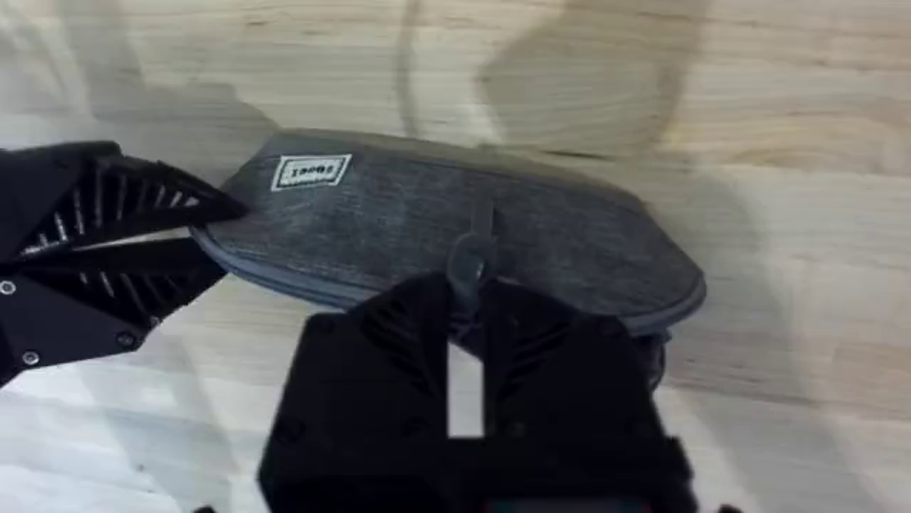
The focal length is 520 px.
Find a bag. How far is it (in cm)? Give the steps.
Location: (571, 234)
Opposite edges: (251, 209), (689, 257)
Apparent size = sqrt((689 - 251)^2 + (257 - 209)^2) = 441 px
Real size ≈ 20.0 cm
Distance from the camera = focal length * real size / apparent size = 520 * 20.0 / 441 = 23.6 cm
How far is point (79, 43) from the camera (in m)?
0.284
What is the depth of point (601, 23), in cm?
23.4
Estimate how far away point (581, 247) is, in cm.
22.0
